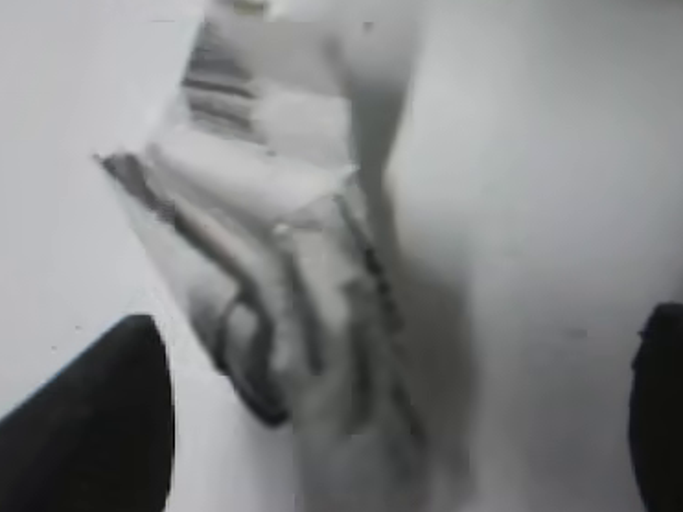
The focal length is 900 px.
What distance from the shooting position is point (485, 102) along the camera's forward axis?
0.420ft

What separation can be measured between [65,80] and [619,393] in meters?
0.094

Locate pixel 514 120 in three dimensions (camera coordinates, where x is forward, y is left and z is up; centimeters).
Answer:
(12.7, -2.5, 1.9)

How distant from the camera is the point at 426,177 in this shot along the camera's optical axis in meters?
0.131

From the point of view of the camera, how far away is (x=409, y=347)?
0.134 m

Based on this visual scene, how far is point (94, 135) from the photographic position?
140 millimetres

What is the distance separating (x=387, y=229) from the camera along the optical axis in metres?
0.133

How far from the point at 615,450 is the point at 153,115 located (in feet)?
0.275

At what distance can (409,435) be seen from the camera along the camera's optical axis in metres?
0.136

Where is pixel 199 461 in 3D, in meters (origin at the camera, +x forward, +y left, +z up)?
(0.142, 0.021, -0.031)

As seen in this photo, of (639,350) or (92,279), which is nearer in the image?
(639,350)

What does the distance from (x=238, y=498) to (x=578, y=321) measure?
0.189 ft

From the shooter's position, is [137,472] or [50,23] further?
[50,23]

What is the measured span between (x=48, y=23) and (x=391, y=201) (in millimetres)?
59

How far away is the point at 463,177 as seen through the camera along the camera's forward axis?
0.425 ft

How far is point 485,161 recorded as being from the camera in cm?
12.9

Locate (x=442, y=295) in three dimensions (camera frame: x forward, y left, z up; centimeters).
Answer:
(13.2, -1.5, -0.6)

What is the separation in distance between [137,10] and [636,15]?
0.240 ft

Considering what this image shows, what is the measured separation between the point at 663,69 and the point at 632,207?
0.065 ft

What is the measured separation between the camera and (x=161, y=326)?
5.57 inches
